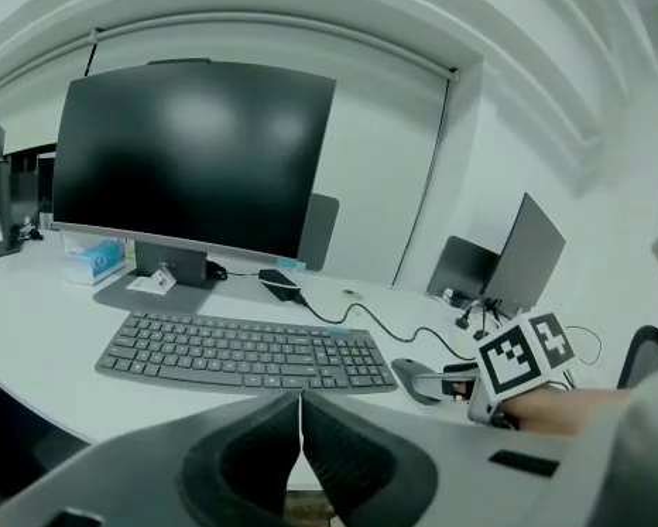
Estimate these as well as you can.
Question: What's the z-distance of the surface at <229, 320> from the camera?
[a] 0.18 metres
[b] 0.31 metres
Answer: b

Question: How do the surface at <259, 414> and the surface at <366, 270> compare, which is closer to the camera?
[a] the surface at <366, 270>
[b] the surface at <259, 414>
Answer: b

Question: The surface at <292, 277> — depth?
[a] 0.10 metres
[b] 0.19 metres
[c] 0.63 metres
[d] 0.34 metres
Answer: c

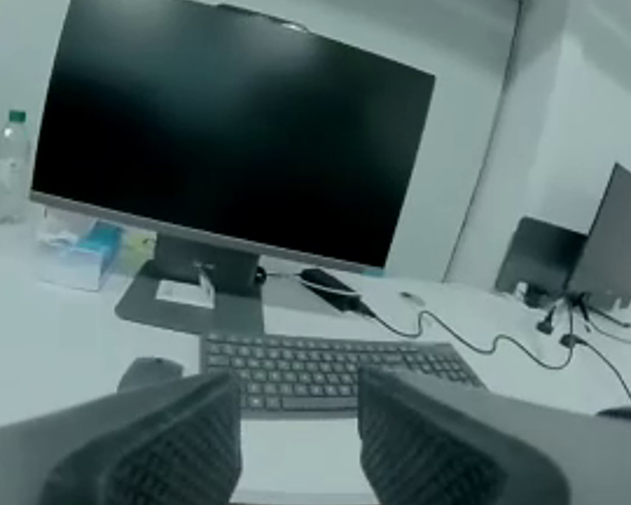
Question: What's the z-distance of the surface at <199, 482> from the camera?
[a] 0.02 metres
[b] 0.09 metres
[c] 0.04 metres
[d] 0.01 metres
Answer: b

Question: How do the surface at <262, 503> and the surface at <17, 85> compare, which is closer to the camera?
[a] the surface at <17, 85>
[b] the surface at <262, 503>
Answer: b

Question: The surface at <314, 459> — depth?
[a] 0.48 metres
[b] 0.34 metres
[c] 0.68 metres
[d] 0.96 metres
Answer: b

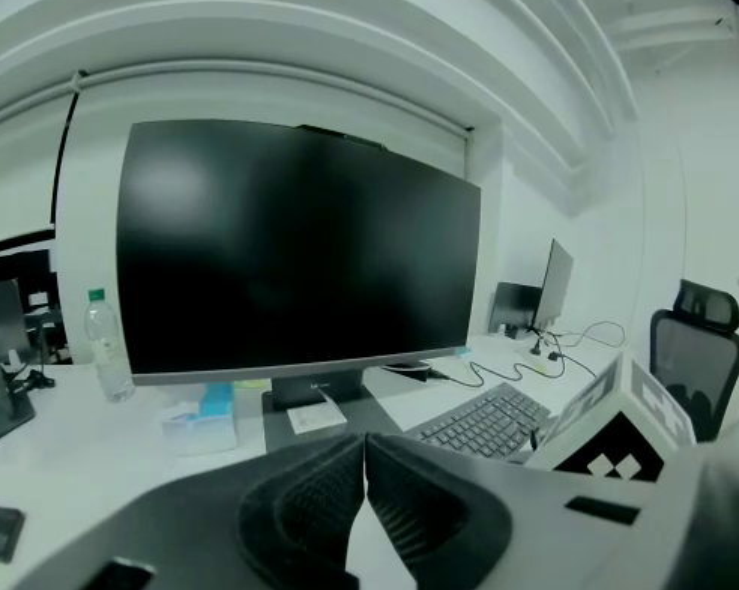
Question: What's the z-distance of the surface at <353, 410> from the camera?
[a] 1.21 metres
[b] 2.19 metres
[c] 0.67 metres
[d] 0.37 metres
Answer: d

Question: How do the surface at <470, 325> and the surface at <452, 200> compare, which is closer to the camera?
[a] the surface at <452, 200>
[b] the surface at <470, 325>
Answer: a

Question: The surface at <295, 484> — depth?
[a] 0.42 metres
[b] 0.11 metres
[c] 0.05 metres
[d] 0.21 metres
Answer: c

